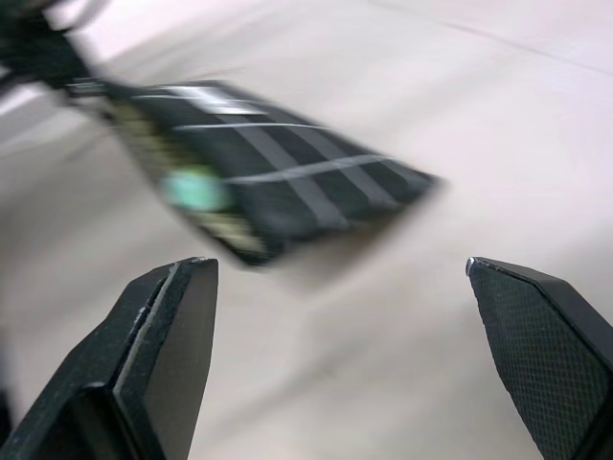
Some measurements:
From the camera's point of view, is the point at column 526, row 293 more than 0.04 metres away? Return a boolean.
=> True
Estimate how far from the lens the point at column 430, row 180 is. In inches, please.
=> 7.9 inches
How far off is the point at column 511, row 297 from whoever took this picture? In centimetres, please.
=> 8.2 centimetres
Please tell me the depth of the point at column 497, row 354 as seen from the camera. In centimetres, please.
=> 8.9 centimetres
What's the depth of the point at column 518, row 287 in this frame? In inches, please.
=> 3.1 inches
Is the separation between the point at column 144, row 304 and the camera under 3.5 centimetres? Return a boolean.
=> False
